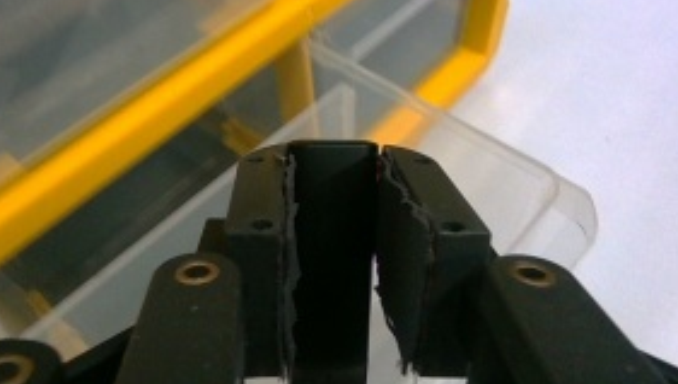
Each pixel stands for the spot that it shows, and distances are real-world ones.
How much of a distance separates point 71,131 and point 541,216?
0.113 meters

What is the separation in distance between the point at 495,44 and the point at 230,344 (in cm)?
26.3

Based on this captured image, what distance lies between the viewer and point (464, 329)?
0.265 ft

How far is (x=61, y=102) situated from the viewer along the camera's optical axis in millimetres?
114

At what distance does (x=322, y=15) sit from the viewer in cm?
16.3

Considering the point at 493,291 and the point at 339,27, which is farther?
the point at 339,27

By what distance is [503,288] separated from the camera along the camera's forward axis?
7.1 centimetres

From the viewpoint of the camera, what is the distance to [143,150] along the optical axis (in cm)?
13.3

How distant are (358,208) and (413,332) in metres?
0.026

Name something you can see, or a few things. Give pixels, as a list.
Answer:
- clear drawer (510, 187)

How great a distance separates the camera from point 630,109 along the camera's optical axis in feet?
0.942

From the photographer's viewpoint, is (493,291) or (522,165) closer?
(493,291)

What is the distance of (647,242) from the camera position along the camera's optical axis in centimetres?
24.0

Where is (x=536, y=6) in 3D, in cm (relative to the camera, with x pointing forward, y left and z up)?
(34.3, -12.5, 11.8)

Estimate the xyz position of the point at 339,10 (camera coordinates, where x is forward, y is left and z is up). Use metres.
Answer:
(0.168, 0.000, 0.059)

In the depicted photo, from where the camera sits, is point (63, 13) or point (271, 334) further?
point (63, 13)

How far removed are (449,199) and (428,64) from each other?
183 mm

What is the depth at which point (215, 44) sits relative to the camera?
0.465 ft
